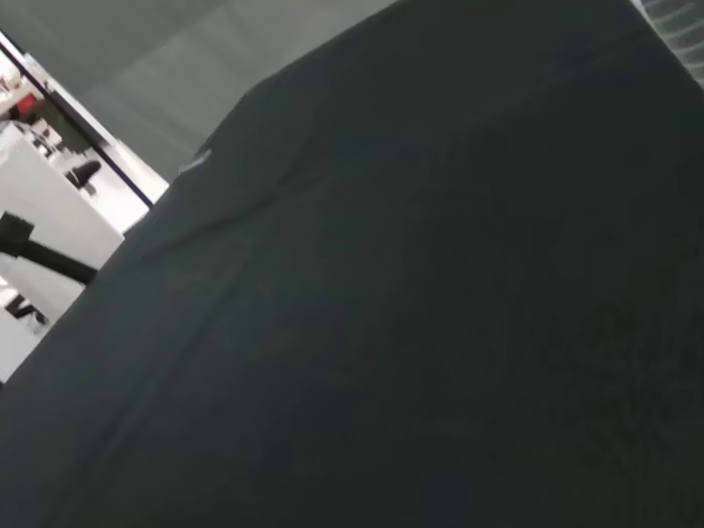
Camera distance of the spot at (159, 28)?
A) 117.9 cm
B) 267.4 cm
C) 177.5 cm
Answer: A)
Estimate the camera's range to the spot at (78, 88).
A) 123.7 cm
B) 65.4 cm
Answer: A)
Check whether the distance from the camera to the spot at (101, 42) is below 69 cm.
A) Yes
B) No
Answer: B)
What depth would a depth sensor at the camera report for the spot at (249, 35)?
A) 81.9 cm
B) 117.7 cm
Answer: B)
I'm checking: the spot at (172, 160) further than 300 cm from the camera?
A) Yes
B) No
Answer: B)
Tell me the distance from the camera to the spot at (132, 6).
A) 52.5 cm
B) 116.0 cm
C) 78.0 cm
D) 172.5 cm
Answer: B)
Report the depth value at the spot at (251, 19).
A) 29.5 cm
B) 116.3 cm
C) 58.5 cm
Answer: B)
